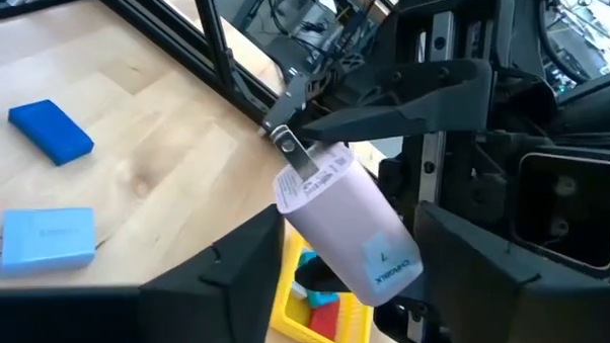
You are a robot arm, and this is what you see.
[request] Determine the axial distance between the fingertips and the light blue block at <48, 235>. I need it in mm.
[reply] 120mm forward.
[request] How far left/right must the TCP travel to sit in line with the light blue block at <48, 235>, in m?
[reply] Looks like 0.224m to the left.
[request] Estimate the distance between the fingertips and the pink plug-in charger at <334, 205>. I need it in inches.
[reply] Roughly 0.3in.
